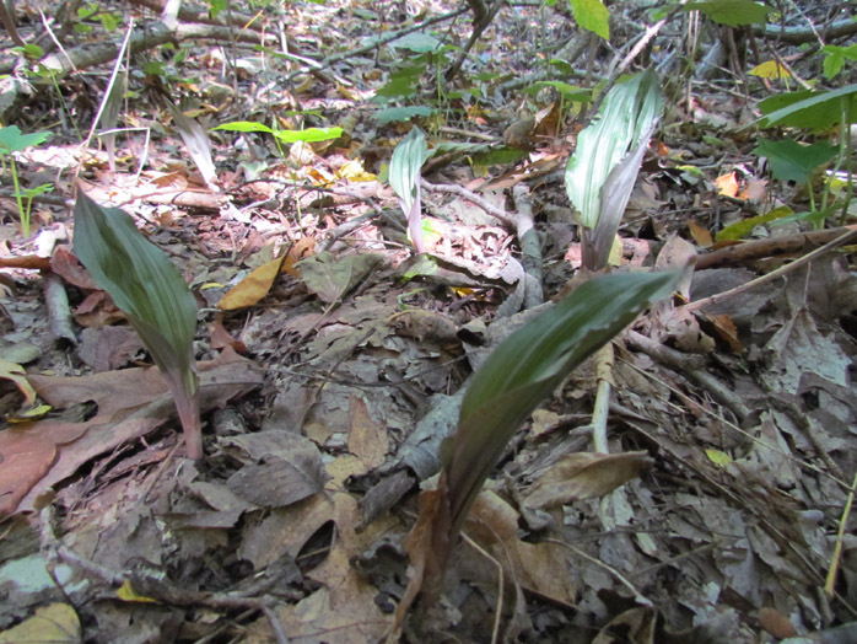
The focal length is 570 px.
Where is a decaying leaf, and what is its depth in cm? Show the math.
Location: (585, 477)
Edge pixels: (524, 499), (648, 457)
Span in pixels = √((648 - 524)² + (499 - 457)²) = 131 px
Actual span ≈ 6.1 cm
Depth = focal length × actual span / span in pixels = 570 × 6.1 / 131 = 26.5 cm
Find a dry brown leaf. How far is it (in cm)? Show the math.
Location: (340, 588)
Edge pixels: (328, 642), (356, 500)
Span in pixels = √((356 - 328)² + (642 - 500)²) = 145 px
Actual span ≈ 6.2 cm
Depth = focal length × actual span / span in pixels = 570 × 6.2 / 145 = 24.4 cm
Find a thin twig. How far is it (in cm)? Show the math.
Location: (605, 568)
Edge pixels: (546, 538), (653, 605)
Span in pixels = √((653 - 546)² + (605 - 538)²) = 126 px
Actual span ≈ 5.2 cm
Depth = focal length × actual span / span in pixels = 570 × 5.2 / 126 = 23.5 cm
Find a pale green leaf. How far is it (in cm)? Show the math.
Location: (612, 156)
Edge pixels: (587, 264), (648, 70)
Span in pixels = √((648 - 587)² + (264 - 70)²) = 203 px
Actual span ≈ 16.5 cm
Depth = focal length × actual span / span in pixels = 570 × 16.5 / 203 = 46.3 cm
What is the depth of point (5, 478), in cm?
30.0
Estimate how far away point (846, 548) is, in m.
0.262
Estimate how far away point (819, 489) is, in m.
0.294
